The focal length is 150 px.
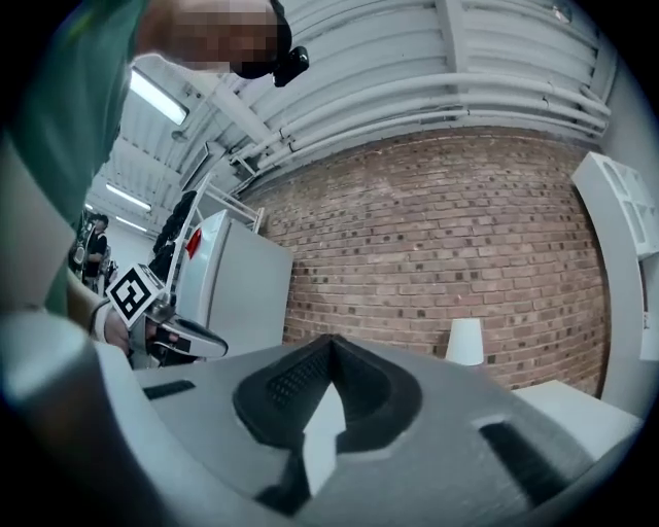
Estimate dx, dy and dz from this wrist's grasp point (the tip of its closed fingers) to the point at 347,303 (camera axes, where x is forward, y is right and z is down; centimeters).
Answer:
(76.7, 10.0, 19.9)

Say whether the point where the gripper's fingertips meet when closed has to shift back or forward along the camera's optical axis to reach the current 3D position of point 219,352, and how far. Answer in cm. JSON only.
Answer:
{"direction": "forward", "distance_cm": 7.1}

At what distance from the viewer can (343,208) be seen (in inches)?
42.98

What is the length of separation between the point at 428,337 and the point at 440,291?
0.227 meters

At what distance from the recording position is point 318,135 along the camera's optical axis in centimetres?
113.7

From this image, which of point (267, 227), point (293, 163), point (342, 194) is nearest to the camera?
point (342, 194)

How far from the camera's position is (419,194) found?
85.4 cm

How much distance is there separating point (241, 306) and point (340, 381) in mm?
761

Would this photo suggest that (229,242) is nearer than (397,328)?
Yes

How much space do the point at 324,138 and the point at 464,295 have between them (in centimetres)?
153.8

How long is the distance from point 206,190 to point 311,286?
115.6cm

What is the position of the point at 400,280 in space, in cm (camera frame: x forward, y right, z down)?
(77.6, 36.2, 11.1)

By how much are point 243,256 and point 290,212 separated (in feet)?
2.519

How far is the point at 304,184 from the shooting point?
1.401 m

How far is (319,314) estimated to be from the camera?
0.932 meters

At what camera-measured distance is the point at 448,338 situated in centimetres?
58.3

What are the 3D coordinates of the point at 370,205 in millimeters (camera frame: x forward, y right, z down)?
(996, 261, -365)

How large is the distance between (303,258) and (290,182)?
93.4 cm

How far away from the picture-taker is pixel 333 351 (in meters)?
0.098

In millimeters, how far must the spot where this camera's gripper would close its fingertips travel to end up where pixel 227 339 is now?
749

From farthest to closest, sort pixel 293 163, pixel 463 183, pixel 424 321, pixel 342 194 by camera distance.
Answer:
pixel 293 163
pixel 342 194
pixel 463 183
pixel 424 321

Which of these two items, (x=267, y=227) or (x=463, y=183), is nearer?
(x=463, y=183)

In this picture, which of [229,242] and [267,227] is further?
[267,227]

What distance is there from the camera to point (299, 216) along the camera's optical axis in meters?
1.289

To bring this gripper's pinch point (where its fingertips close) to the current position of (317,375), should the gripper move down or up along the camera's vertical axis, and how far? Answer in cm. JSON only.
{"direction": "down", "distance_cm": 2.0}

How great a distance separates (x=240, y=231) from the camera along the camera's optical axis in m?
0.704

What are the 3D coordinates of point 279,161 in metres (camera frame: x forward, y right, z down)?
(1.433, -0.546, -1.039)
